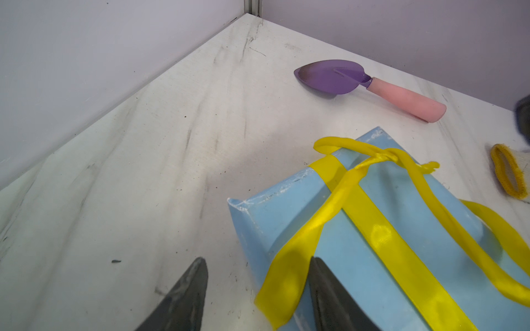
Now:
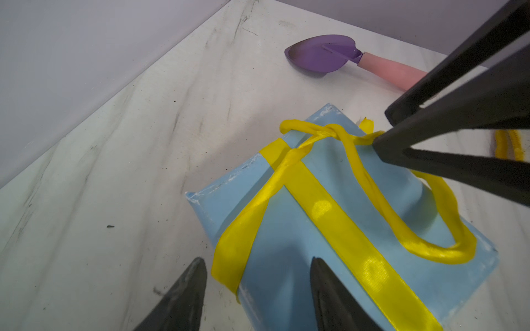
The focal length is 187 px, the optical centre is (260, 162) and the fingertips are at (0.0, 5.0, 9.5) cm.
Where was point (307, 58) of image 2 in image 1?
[320, 80]
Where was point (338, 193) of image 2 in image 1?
[397, 221]
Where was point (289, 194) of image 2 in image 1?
[346, 216]
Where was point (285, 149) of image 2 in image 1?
[341, 168]
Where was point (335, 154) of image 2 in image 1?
[389, 179]
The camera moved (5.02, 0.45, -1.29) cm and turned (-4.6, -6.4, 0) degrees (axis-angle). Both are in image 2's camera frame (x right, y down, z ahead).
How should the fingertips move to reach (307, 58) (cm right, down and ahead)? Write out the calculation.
Same point in image 1: (320, 80)
Lens distortion: small
Without the rotation = (320, 80) rotated by (4.6, 6.4, 0) degrees = (347, 57)
Shift in x = 347 - 307 = 40 px
Pixels from centre = 347 - 260 = 87 px
Depth = (focal length * move right - pixels from centre * move ahead) / shift = (187 * 5.02 - 87 * (-1.29)) / 40 = (938.74 - (-112.23)) / 40 = 1050.97 / 40 = 26.3 cm
Right of the camera ≈ 6.6 cm
Down from the camera ≈ -13.8 cm
From the fingertips = (right, down, depth) - fingertips = (6.6, -13.8, 26.3) - (0.0, 5.0, 9.5) = (6.6, -18.8, 16.8) cm
Is that point where the fingertips would close? no
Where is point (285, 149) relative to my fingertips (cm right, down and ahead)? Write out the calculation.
Same point in image 1: (341, 168)
Lens distortion: small
Without the rotation = (341, 168) rotated by (4.6, 6.4, 0) degrees = (367, 153)
Shift in x = 367 - 285 = 82 px
Pixels from centre = 367 - 260 = 107 px
Depth = (focal length * move right - pixels from centre * move ahead) / shift = (187 * 5.02 - 107 * (-1.29)) / 82 = (938.74 - (-138.03)) / 82 = 1076.77 / 82 = 13.1 cm
Right of the camera = (x - centre x) * depth / focal length = (285 - 260) * 13.1 / 187 = 1.8 cm
Down from the camera = (y - centre y) * depth / focal length = (149 - 162) * 13.1 / 187 = -0.9 cm
From the fingertips = (right, down, depth) - fingertips = (1.8, -0.9, 13.1) - (0.0, 5.0, 9.5) = (1.8, -5.9, 3.6) cm
Is that point where the fingertips would close? no
